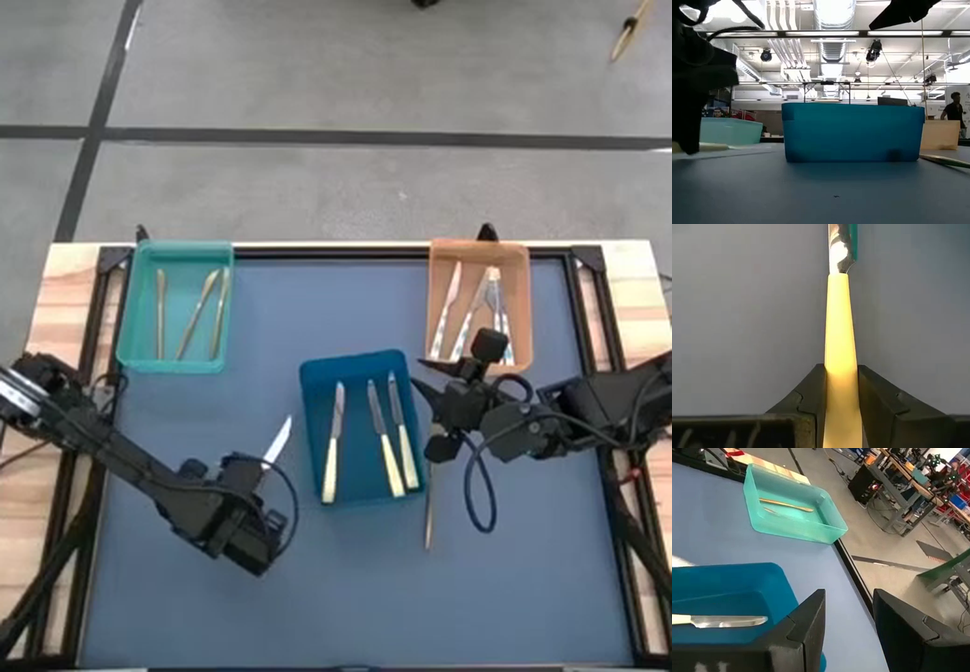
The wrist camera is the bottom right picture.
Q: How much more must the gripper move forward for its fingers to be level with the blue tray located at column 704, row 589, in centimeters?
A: 18.5 cm.
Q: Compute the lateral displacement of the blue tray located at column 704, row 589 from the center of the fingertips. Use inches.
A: Left: 8.1 in.
